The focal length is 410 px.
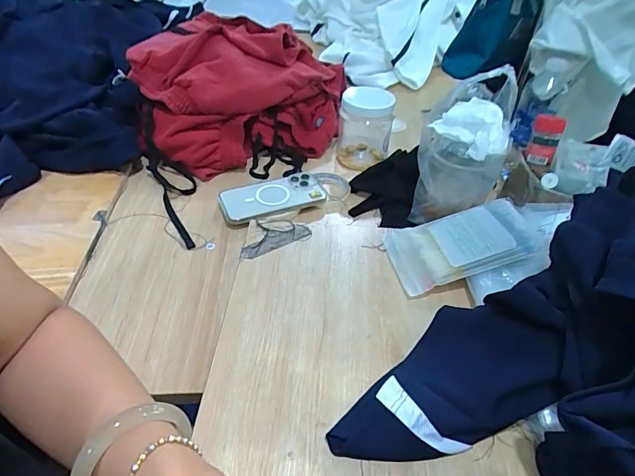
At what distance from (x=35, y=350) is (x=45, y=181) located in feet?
1.658

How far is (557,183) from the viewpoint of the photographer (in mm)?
559

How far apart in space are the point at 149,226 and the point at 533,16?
747mm

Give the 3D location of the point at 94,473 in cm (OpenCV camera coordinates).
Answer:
(-12.9, 13.6, 23.6)

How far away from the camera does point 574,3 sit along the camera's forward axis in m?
0.615

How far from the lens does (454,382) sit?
1.230 ft

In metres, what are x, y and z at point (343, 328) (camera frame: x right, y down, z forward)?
(0.029, 0.100, 0.451)

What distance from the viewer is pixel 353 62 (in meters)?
1.035

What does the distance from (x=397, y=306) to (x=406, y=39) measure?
821mm

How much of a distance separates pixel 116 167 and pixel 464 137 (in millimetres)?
557

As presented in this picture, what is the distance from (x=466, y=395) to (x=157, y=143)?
23.79 inches

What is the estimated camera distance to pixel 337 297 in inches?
19.11

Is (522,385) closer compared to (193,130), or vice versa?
(522,385)

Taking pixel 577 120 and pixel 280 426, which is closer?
pixel 280 426

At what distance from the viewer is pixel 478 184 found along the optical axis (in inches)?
21.30

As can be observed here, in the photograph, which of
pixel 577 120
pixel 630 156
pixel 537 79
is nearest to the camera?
pixel 630 156

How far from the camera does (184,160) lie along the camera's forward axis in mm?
702

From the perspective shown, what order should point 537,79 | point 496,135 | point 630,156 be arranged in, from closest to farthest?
point 630,156, point 496,135, point 537,79

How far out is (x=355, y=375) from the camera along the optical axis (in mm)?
411

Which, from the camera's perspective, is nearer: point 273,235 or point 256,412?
point 256,412

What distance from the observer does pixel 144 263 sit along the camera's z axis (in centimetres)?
57.3

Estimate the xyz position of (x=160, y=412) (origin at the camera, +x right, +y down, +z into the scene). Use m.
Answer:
(-0.096, 0.107, 0.251)

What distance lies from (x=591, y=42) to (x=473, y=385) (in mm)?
564
